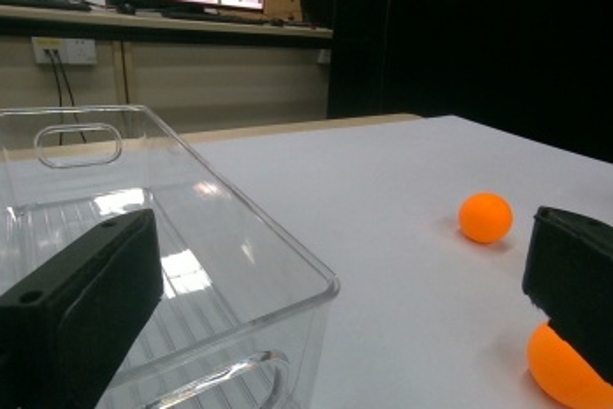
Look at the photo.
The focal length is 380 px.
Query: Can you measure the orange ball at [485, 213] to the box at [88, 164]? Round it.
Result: Just about 31 cm.
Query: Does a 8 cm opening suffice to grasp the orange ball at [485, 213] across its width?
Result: Yes.
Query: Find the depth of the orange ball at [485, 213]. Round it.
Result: 29 cm or so.
